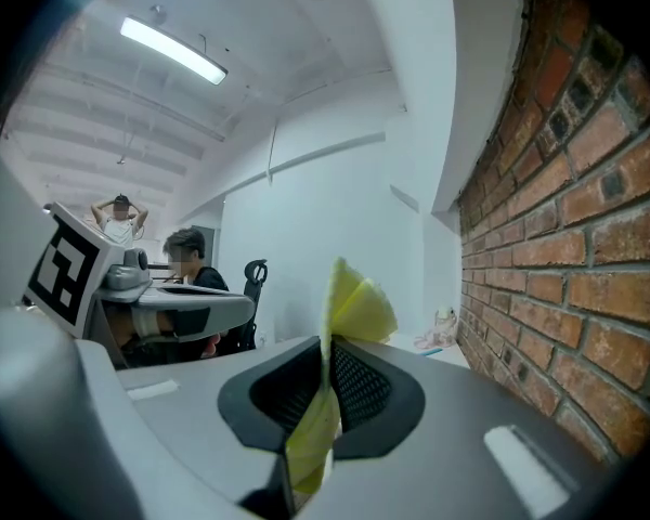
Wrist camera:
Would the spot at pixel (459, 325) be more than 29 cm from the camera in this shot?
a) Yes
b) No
a
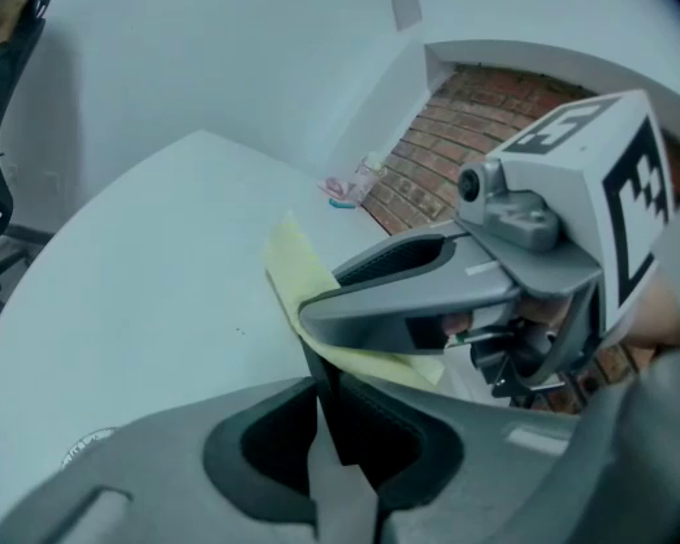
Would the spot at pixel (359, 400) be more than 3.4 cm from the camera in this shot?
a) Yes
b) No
a
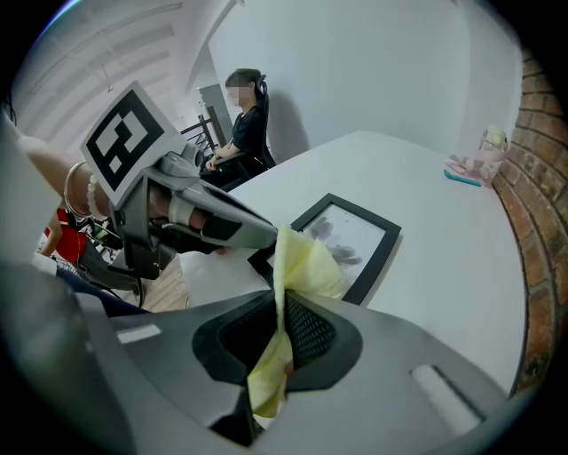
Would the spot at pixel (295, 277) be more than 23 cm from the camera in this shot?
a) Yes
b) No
b
